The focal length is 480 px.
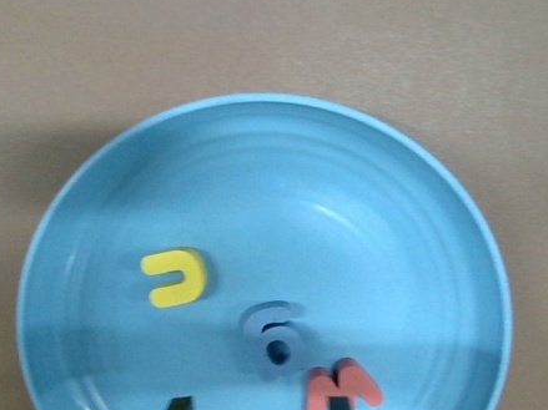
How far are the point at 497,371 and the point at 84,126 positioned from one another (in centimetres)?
19.6

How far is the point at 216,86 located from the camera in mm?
200

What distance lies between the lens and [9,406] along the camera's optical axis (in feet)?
0.740

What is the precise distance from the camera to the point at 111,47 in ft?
0.655

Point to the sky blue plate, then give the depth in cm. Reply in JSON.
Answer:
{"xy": [390, 229], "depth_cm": 20.2}

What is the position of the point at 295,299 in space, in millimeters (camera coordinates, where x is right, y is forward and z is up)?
(9, 210, -42)

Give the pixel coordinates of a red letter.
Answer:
[342, 389]

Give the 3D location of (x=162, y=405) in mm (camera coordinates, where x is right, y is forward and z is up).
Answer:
(-52, 219, -93)

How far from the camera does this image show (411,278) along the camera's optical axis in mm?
204

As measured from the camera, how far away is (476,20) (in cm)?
19.2

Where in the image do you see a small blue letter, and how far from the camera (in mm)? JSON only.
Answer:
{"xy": [275, 338], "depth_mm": 205}

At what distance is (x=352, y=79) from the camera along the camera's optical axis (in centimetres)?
19.8

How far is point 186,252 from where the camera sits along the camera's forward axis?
20.1 cm

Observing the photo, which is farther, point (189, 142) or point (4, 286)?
point (4, 286)

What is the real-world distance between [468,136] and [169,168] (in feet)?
0.405

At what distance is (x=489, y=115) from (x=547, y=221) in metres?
0.053

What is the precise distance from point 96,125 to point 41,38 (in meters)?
0.039

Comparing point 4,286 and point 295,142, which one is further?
point 4,286

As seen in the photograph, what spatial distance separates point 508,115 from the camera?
0.645 ft
